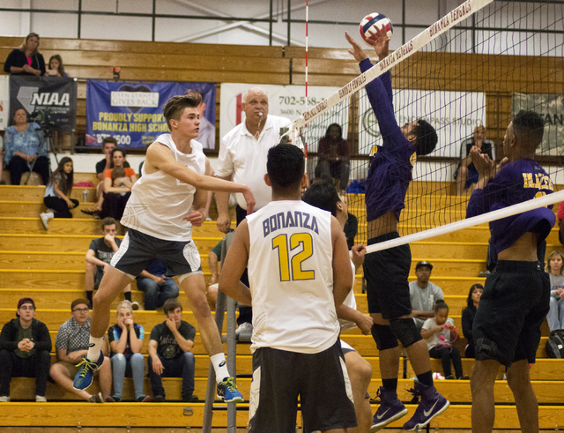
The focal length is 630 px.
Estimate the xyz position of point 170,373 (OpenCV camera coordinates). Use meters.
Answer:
(-1.38, 1.94, 7.78)

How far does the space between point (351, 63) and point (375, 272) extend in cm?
1088

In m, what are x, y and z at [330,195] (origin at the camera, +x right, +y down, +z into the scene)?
(0.31, -0.14, 4.09)

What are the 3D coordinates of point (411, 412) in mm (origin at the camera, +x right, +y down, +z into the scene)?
(1483, 2247, 7242)

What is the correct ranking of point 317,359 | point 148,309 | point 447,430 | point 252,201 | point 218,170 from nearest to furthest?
point 317,359 → point 252,201 → point 218,170 → point 447,430 → point 148,309

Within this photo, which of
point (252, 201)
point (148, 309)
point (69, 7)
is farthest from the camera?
point (69, 7)

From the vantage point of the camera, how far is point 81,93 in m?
13.8

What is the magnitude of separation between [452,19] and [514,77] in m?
11.4

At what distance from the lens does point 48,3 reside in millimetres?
16141

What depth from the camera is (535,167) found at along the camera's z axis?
4227 mm

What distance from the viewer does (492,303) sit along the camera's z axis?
13.8ft

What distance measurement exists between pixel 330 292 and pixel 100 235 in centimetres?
819

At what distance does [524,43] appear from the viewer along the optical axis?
16.0 meters

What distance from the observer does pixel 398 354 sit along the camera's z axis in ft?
16.3

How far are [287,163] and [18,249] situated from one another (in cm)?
831

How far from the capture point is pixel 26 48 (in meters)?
13.1

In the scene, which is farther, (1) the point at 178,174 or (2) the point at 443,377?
(2) the point at 443,377

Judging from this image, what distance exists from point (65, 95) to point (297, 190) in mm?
10580

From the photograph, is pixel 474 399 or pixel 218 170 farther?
pixel 218 170

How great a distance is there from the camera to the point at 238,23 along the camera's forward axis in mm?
16641

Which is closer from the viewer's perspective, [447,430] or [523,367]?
[523,367]

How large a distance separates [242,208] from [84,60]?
34.9 feet

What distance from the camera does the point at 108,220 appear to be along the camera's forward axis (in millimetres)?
9383
